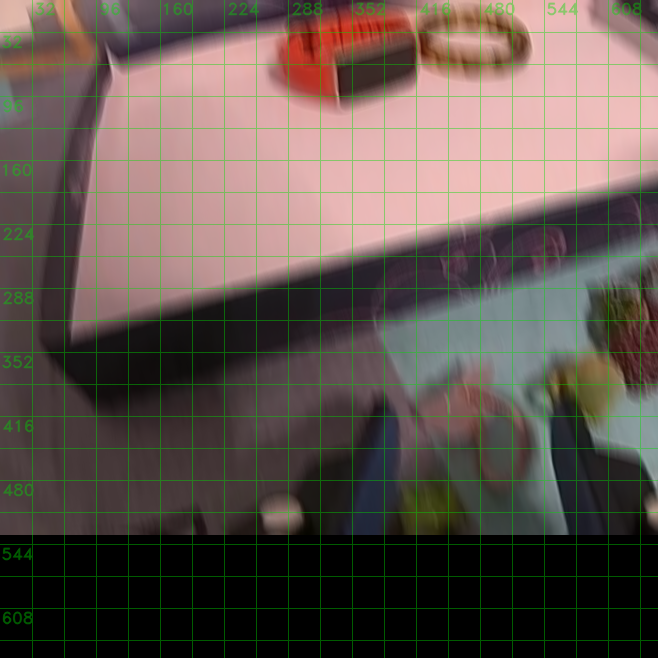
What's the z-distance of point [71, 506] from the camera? The camera is 12.9 centimetres from point [71, 506].
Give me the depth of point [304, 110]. 23.3 centimetres.
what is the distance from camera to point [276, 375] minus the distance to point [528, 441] That's about 2.4 centimetres.
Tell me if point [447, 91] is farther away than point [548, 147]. yes
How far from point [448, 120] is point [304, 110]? The distance is about 6.4 centimetres.
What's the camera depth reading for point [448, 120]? Somewhere near 21.9 centimetres.
